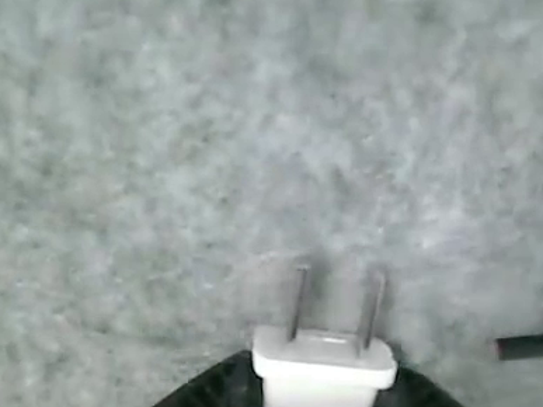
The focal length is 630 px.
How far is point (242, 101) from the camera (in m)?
0.097
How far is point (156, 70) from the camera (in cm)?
9.5
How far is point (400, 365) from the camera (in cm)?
11.9
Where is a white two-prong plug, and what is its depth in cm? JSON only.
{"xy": [322, 376], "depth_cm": 10.6}
